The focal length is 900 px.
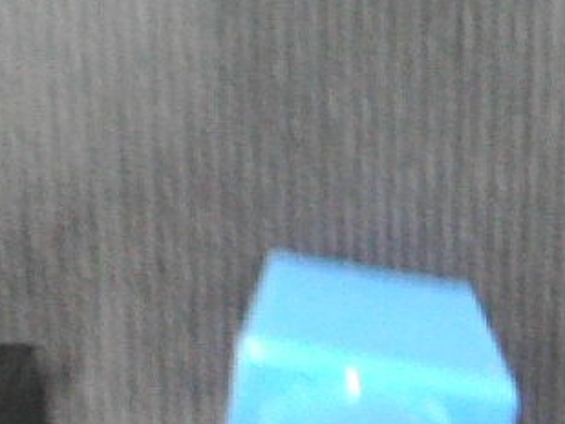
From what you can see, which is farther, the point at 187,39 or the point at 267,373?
the point at 187,39

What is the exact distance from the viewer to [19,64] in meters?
0.141

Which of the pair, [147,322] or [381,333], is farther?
[147,322]

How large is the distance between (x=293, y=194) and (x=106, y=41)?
37 millimetres

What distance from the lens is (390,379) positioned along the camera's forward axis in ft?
0.340

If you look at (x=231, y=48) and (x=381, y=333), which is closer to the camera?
(x=381, y=333)

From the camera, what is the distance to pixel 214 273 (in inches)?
5.73

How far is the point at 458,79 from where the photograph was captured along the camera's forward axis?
136mm

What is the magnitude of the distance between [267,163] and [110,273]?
0.031 m

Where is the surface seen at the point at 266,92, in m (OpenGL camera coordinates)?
(-0.003, 0.018, -0.139)

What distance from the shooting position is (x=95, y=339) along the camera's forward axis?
149mm

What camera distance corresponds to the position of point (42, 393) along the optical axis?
0.119 metres

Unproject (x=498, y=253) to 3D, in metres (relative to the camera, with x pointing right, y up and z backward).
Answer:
(0.034, -0.007, -0.141)

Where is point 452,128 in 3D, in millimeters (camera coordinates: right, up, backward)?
(26, 13, -137)

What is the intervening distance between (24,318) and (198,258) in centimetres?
3.0

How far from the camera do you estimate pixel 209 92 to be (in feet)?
0.457

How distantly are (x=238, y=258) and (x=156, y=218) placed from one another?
0.047 feet

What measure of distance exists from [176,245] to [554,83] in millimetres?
64

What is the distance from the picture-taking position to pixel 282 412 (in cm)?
10.4

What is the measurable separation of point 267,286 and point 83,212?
36mm

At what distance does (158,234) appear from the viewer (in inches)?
5.71
